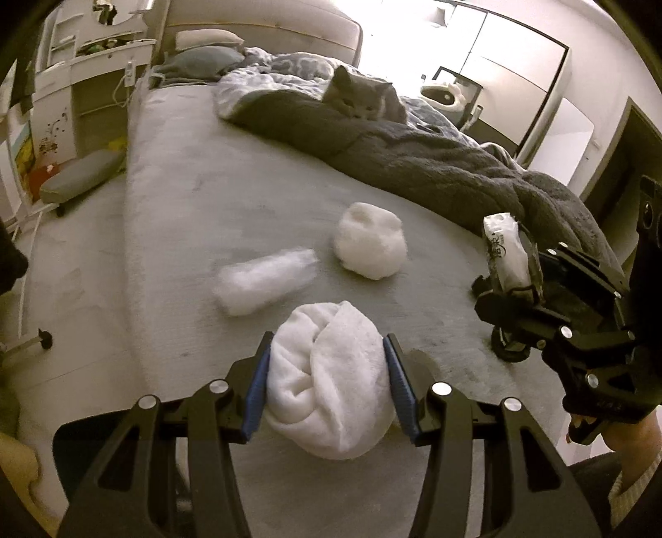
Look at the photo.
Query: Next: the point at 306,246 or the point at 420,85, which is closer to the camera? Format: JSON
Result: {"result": "point at 306,246"}
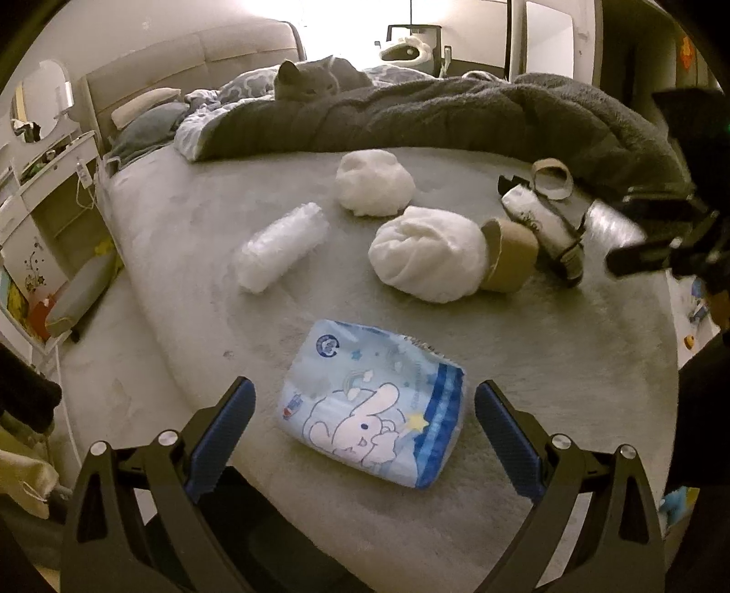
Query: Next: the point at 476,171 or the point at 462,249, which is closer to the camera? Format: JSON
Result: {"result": "point at 462,249"}
